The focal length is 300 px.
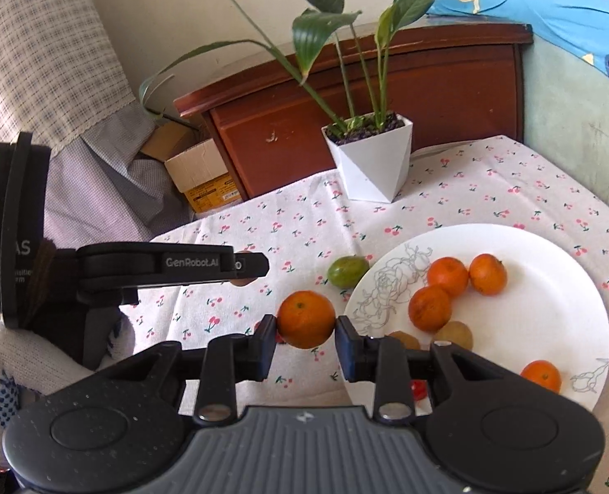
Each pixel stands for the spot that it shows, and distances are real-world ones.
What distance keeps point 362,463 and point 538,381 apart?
5.90 inches

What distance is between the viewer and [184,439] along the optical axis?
0.046 metres

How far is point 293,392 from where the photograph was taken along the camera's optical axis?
201mm

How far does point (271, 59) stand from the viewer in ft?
0.982

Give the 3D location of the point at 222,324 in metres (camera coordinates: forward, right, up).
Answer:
(0.271, -0.076, -0.071)

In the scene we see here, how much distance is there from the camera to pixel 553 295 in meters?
0.174

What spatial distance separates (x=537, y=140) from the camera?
1.156 feet

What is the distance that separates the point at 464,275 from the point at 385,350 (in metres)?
0.145

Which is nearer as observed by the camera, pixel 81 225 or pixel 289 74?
pixel 289 74

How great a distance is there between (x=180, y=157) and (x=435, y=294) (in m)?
0.486

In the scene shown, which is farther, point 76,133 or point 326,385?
point 76,133

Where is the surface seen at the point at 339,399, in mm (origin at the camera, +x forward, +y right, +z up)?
(187, 24, -102)

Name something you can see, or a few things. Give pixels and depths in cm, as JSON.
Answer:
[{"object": "white plate", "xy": [556, 286], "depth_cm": 17.5}, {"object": "orange", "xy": [306, 318], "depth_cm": 13.1}, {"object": "green fruit", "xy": [348, 271], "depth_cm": 24.8}]

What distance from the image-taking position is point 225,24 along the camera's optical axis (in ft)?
1.900

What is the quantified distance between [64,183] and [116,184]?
0.100m

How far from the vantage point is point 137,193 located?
494 mm

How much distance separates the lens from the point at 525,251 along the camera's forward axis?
8.14 inches

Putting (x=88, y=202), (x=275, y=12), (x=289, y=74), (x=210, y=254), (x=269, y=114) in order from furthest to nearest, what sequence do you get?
(x=275, y=12) → (x=88, y=202) → (x=269, y=114) → (x=289, y=74) → (x=210, y=254)
